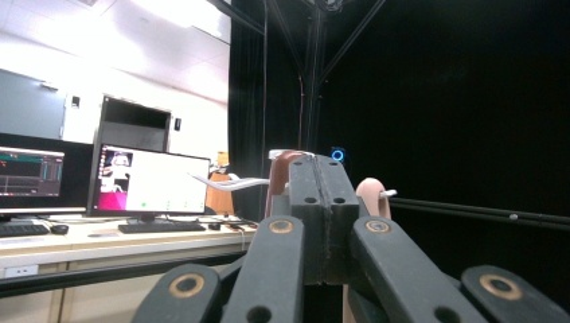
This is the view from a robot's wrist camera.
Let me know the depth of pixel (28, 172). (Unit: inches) 50.6
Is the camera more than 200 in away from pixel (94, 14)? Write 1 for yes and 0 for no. 0
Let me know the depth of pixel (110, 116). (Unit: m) 3.503
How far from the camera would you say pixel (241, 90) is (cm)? 189.5
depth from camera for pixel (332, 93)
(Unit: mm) 1502
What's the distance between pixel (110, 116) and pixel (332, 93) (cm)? 309.4
